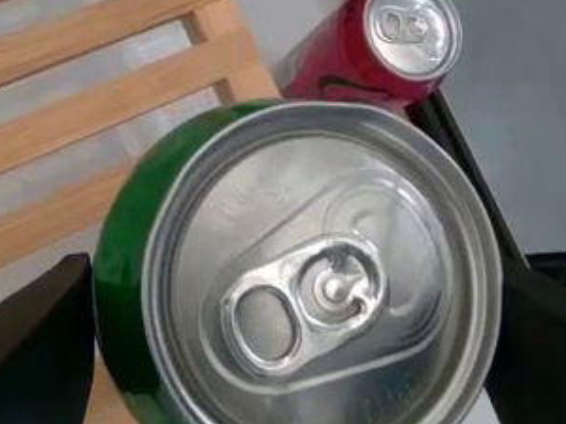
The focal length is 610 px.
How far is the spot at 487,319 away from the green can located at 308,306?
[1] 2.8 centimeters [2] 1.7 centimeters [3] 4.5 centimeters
[1]
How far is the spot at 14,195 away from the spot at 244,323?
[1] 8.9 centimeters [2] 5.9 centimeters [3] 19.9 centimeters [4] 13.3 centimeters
[3]
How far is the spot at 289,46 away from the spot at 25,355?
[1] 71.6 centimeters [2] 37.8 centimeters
[2]
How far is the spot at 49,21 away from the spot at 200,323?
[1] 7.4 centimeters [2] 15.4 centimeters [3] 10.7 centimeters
[2]
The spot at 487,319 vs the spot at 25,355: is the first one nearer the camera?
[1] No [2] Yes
[1]
